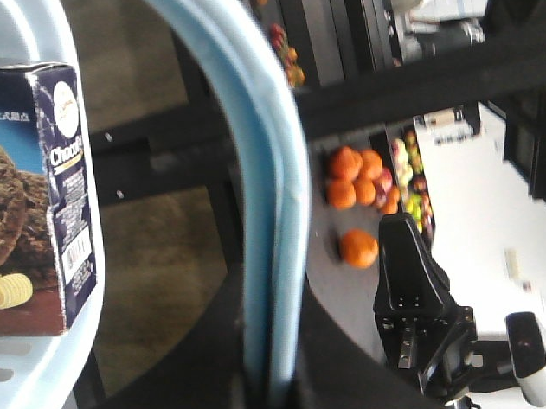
Query: Work out whether the point at <239, 316> or the point at <427, 287> is the more distant one. Tell me briefly.
Result: The point at <427, 287>.
Query: Work out whether the point at <257, 331> or the point at <50, 241> is the more distant one. Tell me briefly.
Result: The point at <50, 241>.
Query: Work out whether the point at <422, 98> or the point at <253, 295> is the more distant one. Tell me briefly.
Result: The point at <422, 98>.
Query: Distance of the point at <250, 340> from the lens? Tell me briefly.
Result: I'd estimate 7.7 cm.
